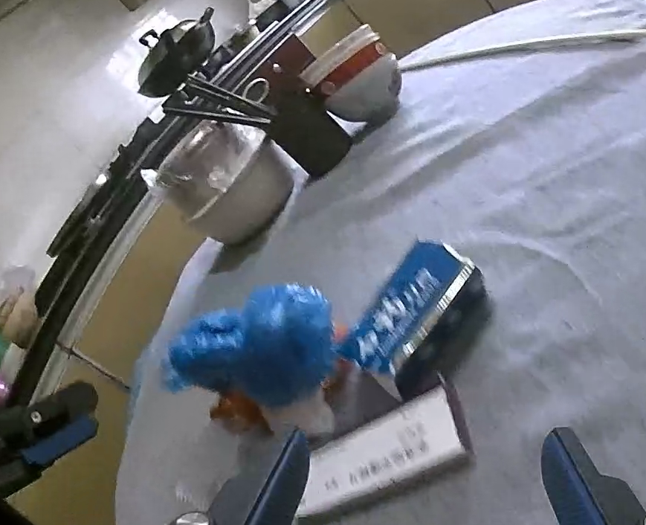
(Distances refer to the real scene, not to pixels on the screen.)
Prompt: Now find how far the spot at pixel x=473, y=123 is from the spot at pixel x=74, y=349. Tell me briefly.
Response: Looks like 67.1 centimeters.

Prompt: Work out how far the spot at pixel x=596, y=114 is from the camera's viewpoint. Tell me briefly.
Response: Roughly 29.2 centimeters from the viewpoint.

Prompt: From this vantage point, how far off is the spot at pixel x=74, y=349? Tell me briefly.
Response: Around 67.2 centimeters.

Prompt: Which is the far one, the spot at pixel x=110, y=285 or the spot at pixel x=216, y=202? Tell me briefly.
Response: The spot at pixel x=110, y=285 is further away.

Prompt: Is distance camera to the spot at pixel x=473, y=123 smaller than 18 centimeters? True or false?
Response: false

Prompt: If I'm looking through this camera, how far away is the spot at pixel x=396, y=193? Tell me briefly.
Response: Estimated at 41.7 centimeters.

